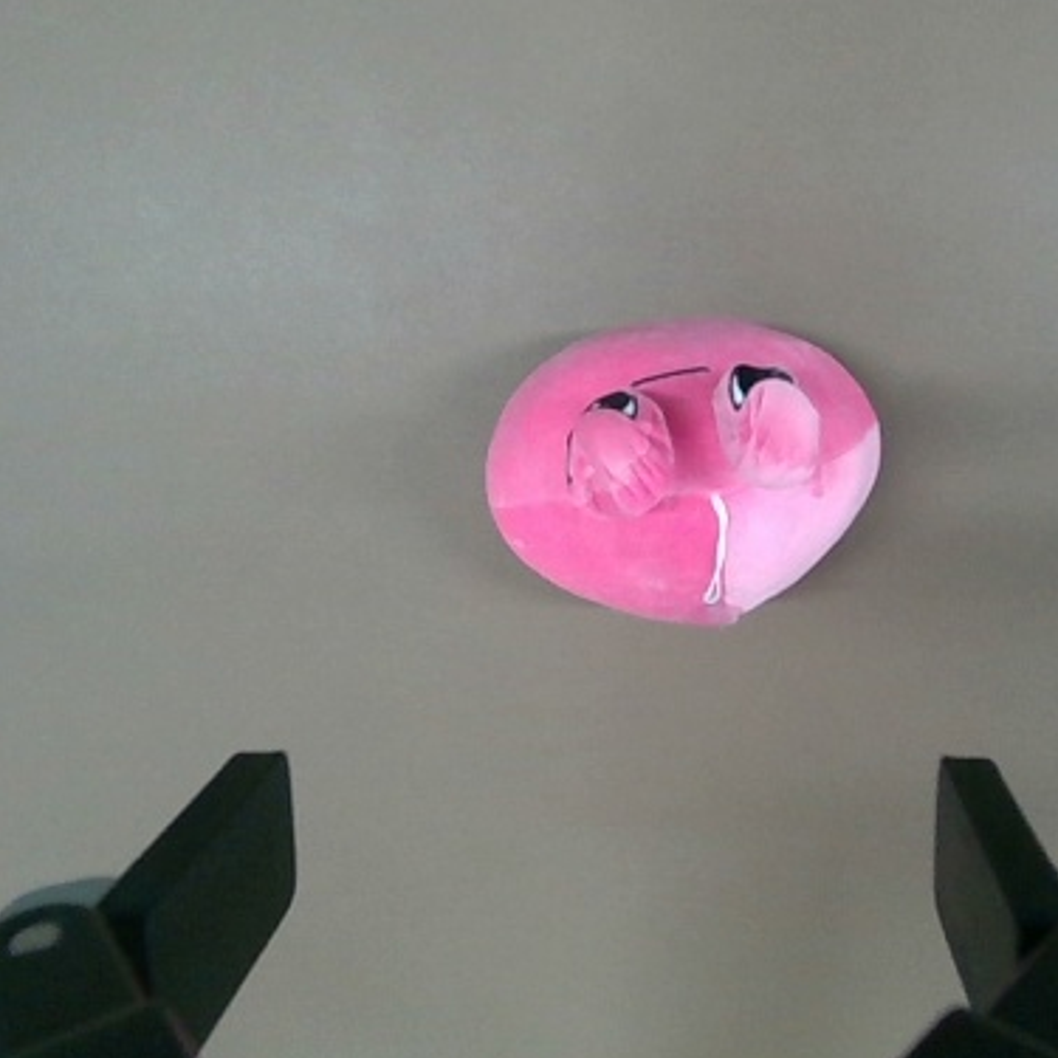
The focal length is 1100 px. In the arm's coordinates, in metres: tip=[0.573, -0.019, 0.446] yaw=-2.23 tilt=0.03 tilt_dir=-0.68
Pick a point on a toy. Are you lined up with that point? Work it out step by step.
Toy: at (678, 466)
Where the gripper would land: (660, 516)
Offset right in the picture: about 0.008 m
Offset up in the picture: about 0.022 m
Picture right, in the arm's axes = (cos(yaw), sin(yaw)) = (cos(-2.23), sin(-2.23)) = (-0.612, -0.790)
Picture up, in the arm's axes = (-sin(yaw), cos(yaw)) = (0.790, -0.612)
Move = offset right * picture right + offset up * picture up = 0.008 * (-0.612, -0.790) + 0.022 * (0.790, -0.612) = (0.012, -0.020) m
New position = tip + move = (0.573, -0.019) + (0.012, -0.020) = (0.585, -0.039) m
Distance to move = sqrt(0.012^2 + (-0.020)^2) = 0.023 m
Lined up (within 0.02 m)? 0.023 >= 0.02, so no
